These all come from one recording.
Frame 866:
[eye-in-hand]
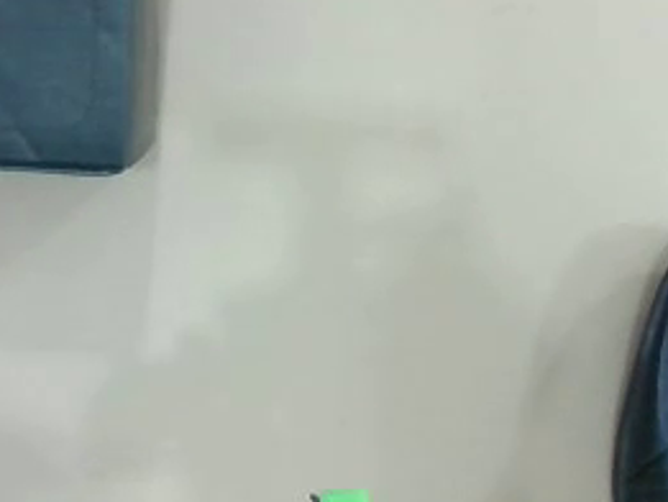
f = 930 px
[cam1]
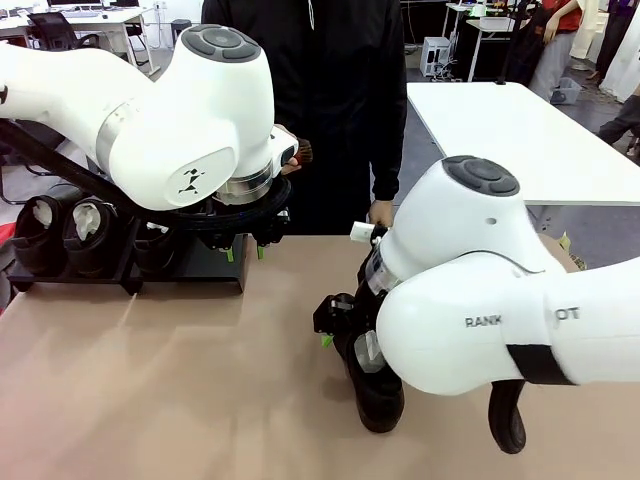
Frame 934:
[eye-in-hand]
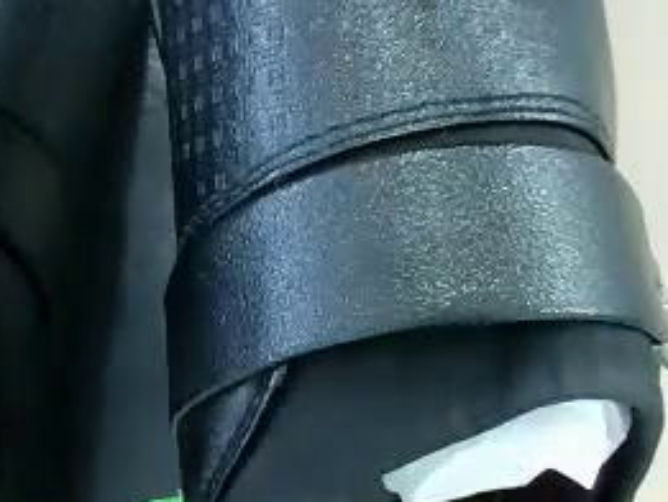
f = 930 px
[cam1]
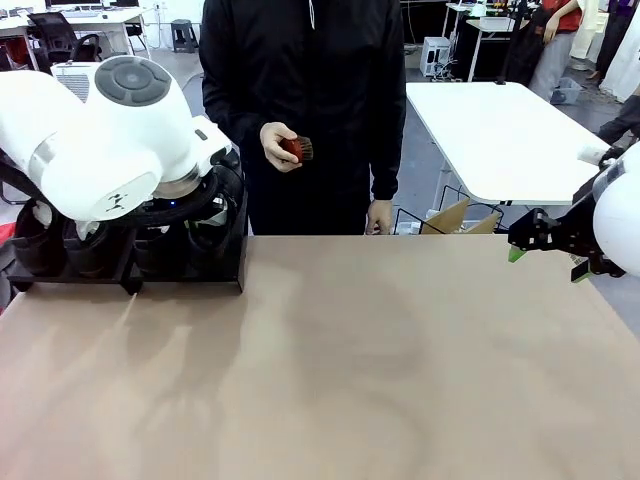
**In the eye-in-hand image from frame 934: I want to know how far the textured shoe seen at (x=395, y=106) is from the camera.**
109 millimeters

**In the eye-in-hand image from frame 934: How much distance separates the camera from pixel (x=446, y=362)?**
104 millimeters

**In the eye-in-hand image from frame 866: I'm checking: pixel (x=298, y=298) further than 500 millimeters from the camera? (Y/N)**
N

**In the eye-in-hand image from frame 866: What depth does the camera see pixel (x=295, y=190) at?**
333 millimeters

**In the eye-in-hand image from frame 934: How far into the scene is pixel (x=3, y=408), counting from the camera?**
179 millimeters

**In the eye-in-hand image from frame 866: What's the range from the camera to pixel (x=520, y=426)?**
342 millimeters

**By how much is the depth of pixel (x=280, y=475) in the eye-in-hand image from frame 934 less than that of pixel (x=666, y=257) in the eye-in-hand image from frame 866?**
240 millimeters

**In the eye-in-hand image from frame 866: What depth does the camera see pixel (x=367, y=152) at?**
335 millimeters

